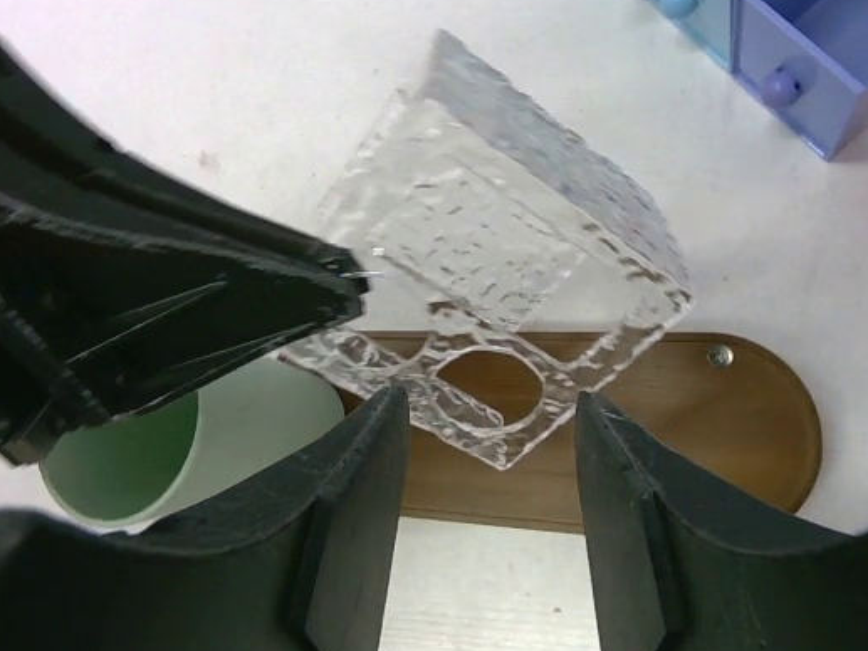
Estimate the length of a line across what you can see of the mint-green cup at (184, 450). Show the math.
Real size ≈ 13.8 cm
Edge pixels: (53, 500), (336, 393)
Apparent size = sqrt((336 - 53)^2 + (500 - 393)^2) = 303 px
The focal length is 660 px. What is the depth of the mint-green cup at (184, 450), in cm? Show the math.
Distance from the camera = focal length * real size / apparent size = 660 * 13.8 / 303 = 30.1 cm
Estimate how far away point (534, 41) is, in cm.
41.0
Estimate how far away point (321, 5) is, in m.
0.466
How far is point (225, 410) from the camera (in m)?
0.263
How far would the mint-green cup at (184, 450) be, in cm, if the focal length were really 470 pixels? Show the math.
Distance from the camera = focal length * real size / apparent size = 470 * 13.8 / 303 = 21.4 cm
